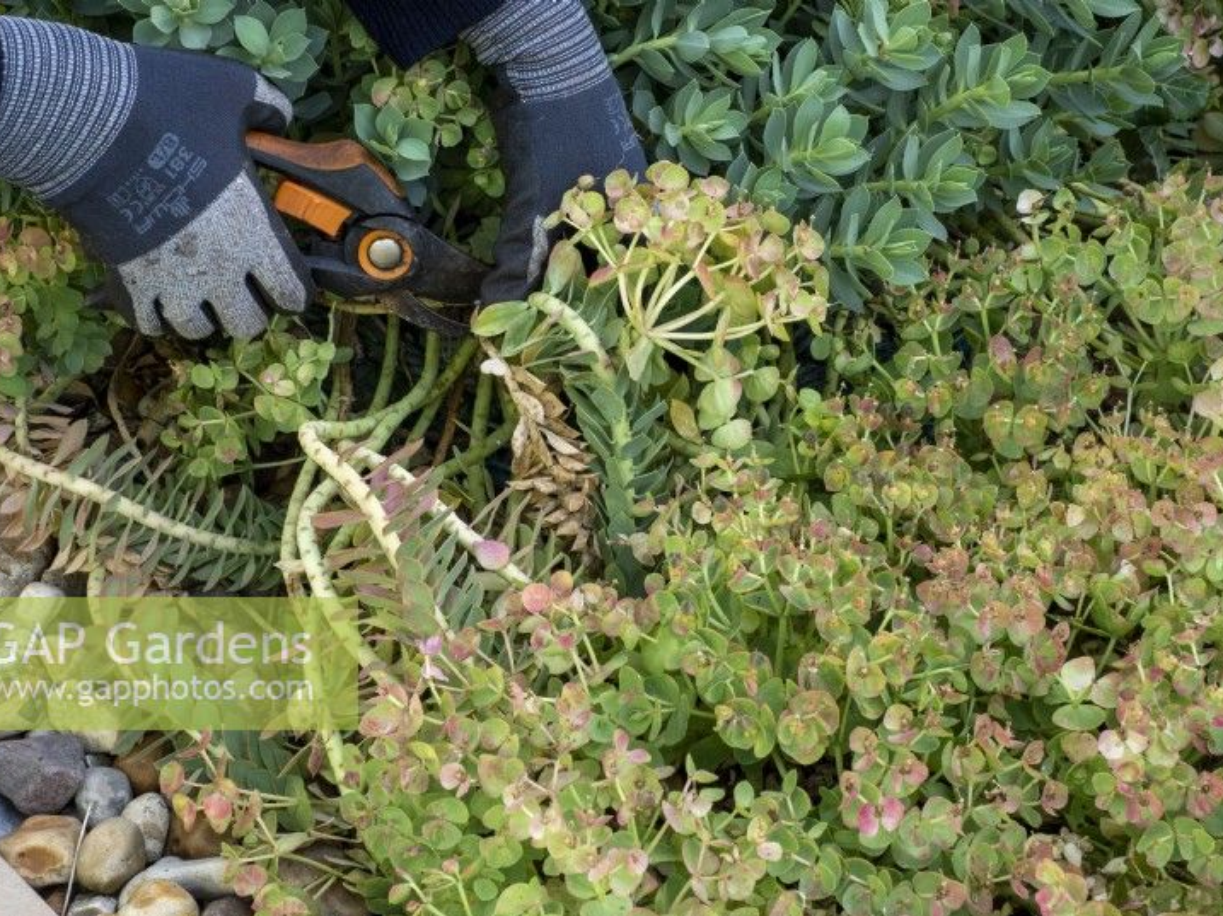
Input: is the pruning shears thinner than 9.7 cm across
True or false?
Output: true
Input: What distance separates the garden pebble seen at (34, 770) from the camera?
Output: ~111.6 cm
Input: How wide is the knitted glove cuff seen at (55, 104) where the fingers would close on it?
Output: ~8.3 cm
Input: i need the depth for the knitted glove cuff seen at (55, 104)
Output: ~105.6 cm
